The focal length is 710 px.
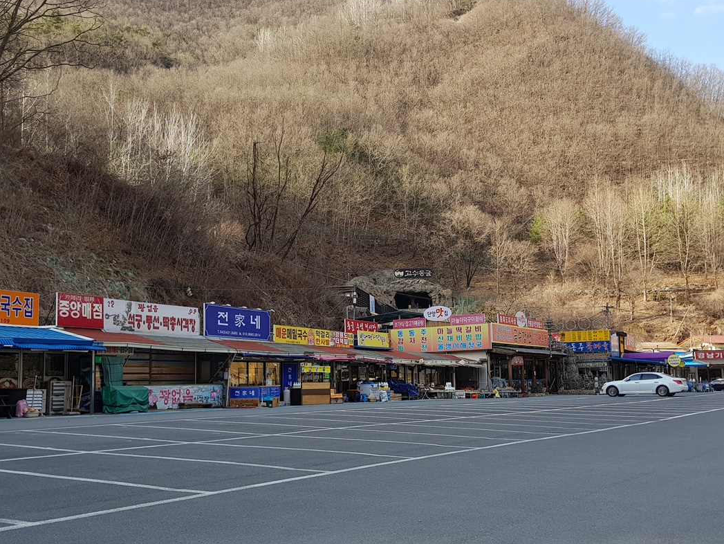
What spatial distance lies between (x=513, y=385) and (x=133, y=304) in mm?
30769

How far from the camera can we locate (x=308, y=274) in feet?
222

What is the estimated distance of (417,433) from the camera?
16.3m

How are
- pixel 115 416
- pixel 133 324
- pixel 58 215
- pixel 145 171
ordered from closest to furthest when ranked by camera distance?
pixel 115 416 → pixel 133 324 → pixel 58 215 → pixel 145 171

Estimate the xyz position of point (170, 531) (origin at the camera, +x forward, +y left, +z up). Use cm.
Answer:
(608, 167, -226)

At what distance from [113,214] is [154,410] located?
834 inches

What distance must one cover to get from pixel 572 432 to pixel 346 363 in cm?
2430

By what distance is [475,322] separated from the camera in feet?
156

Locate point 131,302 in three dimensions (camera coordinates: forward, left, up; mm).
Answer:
(29708, 9753, -1307)

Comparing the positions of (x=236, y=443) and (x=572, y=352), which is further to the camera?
(x=572, y=352)

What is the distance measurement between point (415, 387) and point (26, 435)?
3039cm

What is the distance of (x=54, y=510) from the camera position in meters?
6.97

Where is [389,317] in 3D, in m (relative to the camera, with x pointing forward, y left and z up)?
(59.46, -2.33, -3.83)

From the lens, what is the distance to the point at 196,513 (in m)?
6.83

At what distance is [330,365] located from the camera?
39.7 metres

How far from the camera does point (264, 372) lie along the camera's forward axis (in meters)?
34.8

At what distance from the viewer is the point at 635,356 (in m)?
65.2

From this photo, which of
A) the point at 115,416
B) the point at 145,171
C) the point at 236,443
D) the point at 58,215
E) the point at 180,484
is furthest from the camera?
the point at 145,171

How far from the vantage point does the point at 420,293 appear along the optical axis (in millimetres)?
73680

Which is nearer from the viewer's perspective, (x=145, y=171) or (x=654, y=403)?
(x=654, y=403)

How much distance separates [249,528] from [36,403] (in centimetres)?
2071

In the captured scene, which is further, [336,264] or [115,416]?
[336,264]

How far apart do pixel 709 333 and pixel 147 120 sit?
6444 cm
